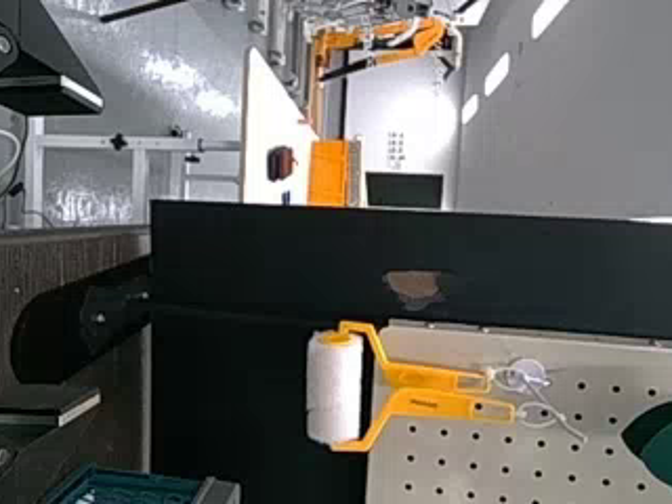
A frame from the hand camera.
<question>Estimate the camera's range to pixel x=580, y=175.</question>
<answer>3.498 meters</answer>
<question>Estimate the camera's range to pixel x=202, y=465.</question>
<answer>0.523 meters</answer>
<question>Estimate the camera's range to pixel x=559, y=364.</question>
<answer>0.425 meters</answer>
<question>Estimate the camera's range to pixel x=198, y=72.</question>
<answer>2.489 meters</answer>
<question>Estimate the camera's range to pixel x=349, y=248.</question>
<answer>0.484 meters</answer>
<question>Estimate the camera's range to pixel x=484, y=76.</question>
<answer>5.040 meters</answer>
